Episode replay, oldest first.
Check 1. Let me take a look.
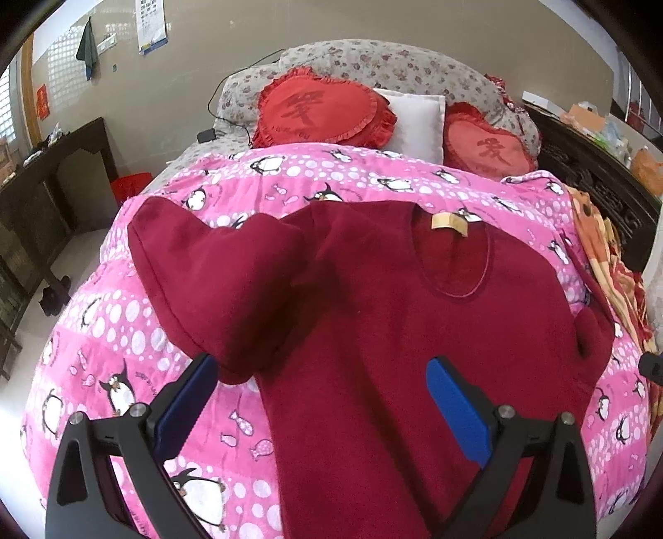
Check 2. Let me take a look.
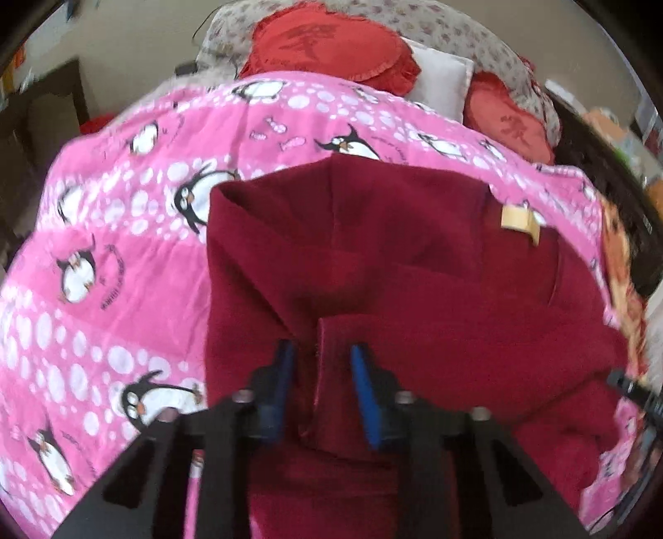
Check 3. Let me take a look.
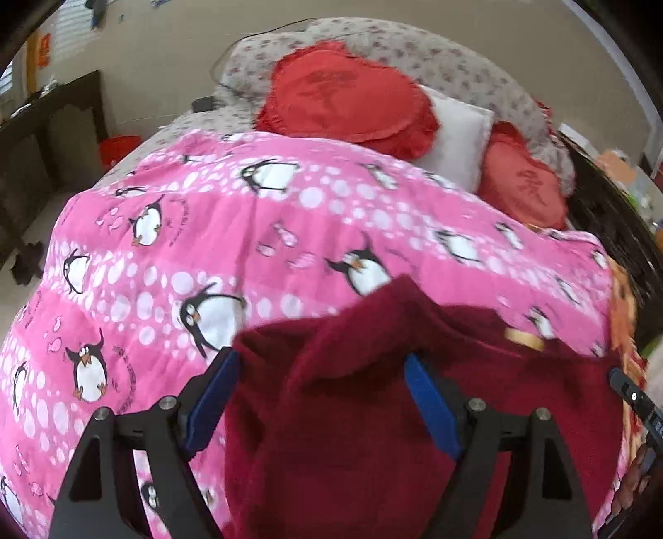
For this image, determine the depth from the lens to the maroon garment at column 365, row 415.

0.120 meters, roughly.

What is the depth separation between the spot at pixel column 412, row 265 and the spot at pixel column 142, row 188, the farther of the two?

It's 0.064 meters farther away.

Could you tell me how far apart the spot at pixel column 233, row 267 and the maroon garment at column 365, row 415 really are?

Roughly 0.123 meters in a straight line.

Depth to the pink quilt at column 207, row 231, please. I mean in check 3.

Approximately 0.173 meters.

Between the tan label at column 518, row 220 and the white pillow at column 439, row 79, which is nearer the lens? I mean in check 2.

The nearer one is the tan label.

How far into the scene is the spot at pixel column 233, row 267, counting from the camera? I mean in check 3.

Approximately 0.163 meters.

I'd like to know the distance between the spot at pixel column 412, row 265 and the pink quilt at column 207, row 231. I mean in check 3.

Around 0.157 meters.

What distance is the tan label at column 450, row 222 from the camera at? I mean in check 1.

It's 0.248 meters away.

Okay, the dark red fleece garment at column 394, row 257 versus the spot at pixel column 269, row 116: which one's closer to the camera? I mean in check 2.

It's the dark red fleece garment at column 394, row 257.

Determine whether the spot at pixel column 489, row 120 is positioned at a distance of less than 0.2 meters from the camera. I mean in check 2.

No

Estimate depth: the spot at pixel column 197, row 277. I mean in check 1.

0.205 meters from the camera.

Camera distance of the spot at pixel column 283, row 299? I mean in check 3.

Somewhere near 0.162 meters.

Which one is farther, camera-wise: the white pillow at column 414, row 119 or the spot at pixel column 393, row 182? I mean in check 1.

The white pillow at column 414, row 119 is deeper.

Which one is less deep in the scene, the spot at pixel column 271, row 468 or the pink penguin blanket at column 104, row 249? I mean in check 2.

The spot at pixel column 271, row 468, I think.

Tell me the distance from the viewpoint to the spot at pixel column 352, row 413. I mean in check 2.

Maybe 0.099 meters.

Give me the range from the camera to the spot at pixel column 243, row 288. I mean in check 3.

It's about 0.160 meters away.

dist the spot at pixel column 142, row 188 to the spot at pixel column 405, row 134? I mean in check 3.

Looks like 0.475 meters.

